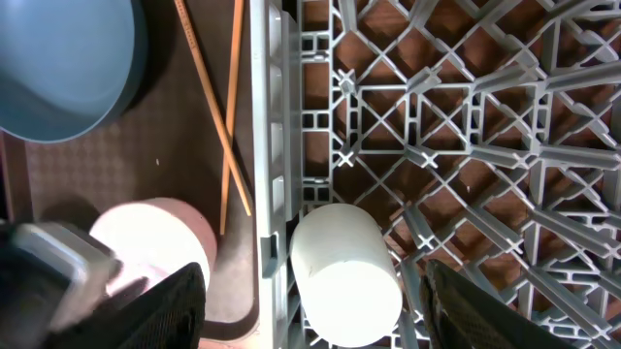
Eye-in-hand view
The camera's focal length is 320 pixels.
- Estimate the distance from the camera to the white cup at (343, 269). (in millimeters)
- 180 mm
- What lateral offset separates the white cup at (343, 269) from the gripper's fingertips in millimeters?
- right by 21 mm
